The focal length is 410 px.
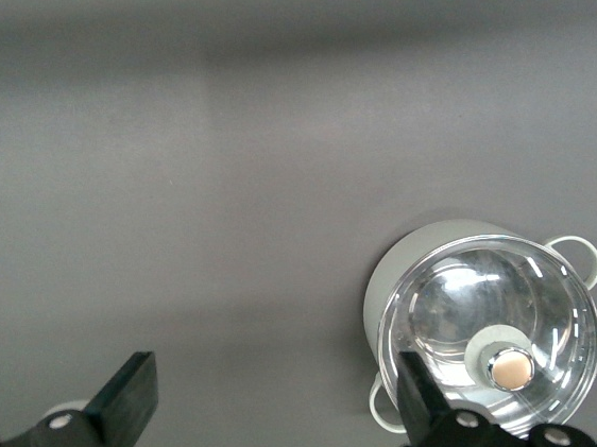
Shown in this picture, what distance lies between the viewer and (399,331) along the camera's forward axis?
0.534m

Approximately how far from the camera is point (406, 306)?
1.741ft

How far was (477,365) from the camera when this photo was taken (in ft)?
1.332

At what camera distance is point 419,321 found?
1.768ft

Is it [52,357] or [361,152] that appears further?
[52,357]

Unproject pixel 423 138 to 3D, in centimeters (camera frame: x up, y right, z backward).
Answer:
(11.5, 16.9, -55.5)

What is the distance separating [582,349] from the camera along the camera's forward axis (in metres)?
0.461

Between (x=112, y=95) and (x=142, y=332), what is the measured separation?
340mm

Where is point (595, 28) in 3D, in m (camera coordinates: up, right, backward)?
(0.255, 0.388, -0.533)

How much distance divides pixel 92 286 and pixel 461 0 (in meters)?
0.643

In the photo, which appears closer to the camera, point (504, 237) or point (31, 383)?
point (504, 237)

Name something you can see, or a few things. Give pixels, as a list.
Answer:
- glass lid [484,327]

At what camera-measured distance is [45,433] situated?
10.2 centimetres

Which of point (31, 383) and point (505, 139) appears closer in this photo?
point (505, 139)

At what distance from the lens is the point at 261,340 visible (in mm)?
590

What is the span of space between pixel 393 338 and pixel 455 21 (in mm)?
417

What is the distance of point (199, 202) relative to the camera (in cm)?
57.4

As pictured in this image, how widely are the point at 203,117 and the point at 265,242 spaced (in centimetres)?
19.2
